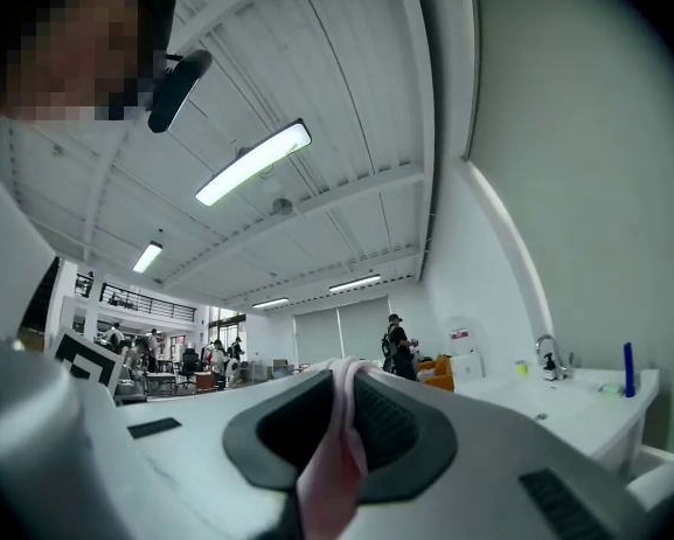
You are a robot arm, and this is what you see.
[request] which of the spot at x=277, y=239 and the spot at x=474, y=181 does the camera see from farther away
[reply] The spot at x=277, y=239
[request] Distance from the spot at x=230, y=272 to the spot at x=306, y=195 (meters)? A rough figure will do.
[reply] Approx. 2.6 meters
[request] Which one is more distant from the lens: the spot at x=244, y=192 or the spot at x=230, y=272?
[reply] The spot at x=230, y=272
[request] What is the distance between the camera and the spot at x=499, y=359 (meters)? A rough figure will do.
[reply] Approx. 1.1 meters
